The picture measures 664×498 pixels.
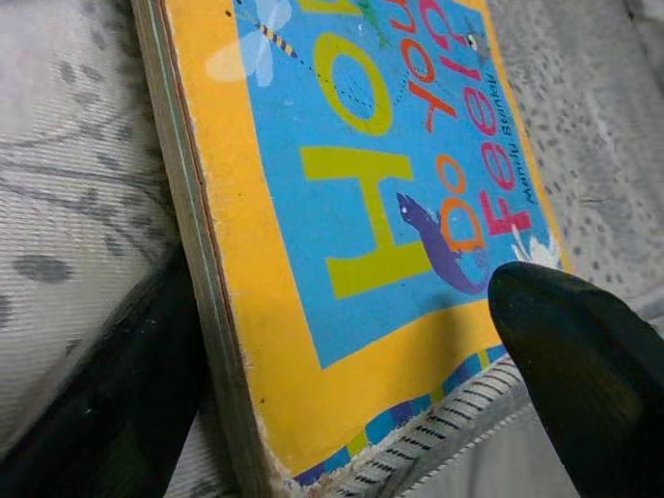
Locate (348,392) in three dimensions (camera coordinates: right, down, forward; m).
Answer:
(0.003, 0.029, 0.085)

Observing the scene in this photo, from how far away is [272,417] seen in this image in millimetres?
72

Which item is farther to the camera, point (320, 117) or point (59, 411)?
point (320, 117)

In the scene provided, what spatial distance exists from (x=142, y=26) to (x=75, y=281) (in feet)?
0.17

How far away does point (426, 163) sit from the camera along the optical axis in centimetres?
12.6

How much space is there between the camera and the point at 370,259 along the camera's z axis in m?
0.10

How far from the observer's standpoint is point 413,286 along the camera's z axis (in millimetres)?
106

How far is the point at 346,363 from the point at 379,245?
0.098 feet

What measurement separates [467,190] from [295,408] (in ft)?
0.31

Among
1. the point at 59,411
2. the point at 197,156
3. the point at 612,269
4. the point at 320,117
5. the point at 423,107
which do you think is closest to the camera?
the point at 59,411

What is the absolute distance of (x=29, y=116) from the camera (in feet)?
0.27

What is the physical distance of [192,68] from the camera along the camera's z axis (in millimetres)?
80

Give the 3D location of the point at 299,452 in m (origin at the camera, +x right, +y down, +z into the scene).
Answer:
(-0.006, 0.036, 0.074)

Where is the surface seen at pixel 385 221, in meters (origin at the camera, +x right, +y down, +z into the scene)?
(0.013, -0.006, 0.105)

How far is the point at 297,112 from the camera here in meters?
0.10

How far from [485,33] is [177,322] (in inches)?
7.63

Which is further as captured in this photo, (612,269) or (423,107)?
(612,269)

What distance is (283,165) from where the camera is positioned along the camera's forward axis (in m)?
0.09

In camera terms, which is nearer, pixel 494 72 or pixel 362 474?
pixel 362 474

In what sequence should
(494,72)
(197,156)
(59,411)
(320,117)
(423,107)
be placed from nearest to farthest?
(59,411)
(197,156)
(320,117)
(423,107)
(494,72)

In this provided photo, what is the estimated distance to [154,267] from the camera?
8.5 cm

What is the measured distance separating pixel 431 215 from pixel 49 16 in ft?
0.33
